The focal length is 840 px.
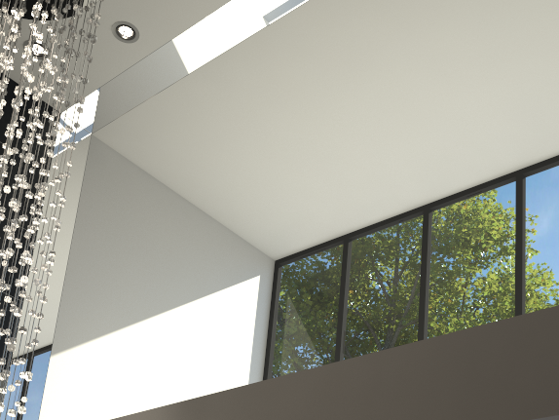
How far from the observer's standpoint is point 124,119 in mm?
7160

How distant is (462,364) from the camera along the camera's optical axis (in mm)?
3783

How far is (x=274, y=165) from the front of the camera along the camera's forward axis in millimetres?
7457

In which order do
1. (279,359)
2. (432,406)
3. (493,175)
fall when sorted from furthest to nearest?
(279,359) > (493,175) > (432,406)

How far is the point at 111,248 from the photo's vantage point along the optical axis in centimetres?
709

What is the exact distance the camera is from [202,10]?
618cm

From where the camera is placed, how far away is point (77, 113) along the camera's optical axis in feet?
23.5

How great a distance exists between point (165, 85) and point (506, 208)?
9.36ft

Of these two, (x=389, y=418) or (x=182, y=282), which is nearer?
(x=389, y=418)

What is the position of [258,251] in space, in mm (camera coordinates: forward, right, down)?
(8558, -208, 406)

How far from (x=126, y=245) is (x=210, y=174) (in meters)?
0.99

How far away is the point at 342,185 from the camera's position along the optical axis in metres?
7.60

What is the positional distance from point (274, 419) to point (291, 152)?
328 cm

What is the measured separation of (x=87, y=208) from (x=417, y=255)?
2.81 meters

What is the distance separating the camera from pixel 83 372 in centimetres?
642

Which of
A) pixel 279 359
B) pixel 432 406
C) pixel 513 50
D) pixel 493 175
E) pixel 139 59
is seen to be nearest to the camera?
pixel 432 406

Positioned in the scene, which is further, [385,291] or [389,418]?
[385,291]

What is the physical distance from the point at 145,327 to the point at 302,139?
6.49ft

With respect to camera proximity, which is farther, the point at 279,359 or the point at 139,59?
the point at 279,359

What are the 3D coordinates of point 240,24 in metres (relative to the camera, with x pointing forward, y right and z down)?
(6.25, -0.26, -1.19)

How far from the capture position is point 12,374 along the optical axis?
19.5ft

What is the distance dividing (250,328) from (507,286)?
2.55 meters

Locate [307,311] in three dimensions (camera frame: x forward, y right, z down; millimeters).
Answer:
(8083, 264, 934)
